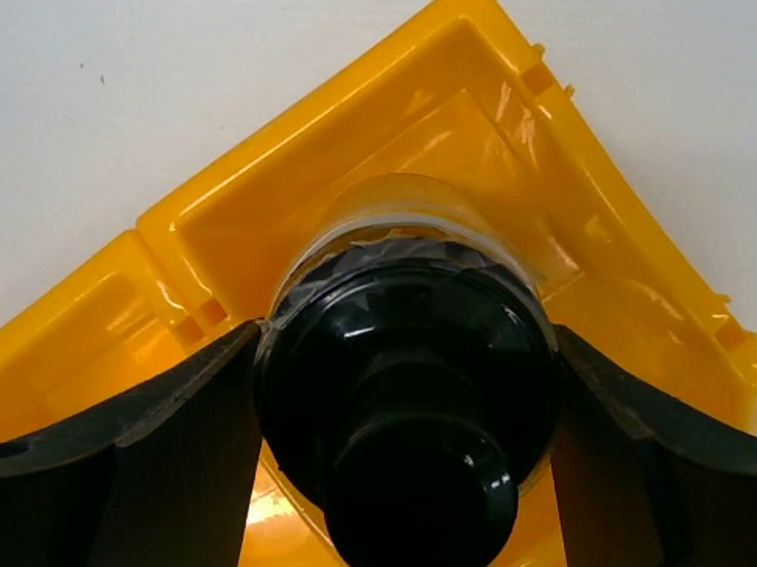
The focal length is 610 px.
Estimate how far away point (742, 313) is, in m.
0.238
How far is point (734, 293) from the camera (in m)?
0.237
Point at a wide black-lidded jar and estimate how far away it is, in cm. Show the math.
Location: (402, 379)
Edge pixels: (323, 263), (510, 532)
Span in the image = sqrt((510 - 323)^2 + (532 - 263)^2) = 328 px
Real span: about 5.6 cm
Depth = focal length * real span / span in the image = 610 * 5.6 / 328 = 10.4 cm
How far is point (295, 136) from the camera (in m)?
0.167
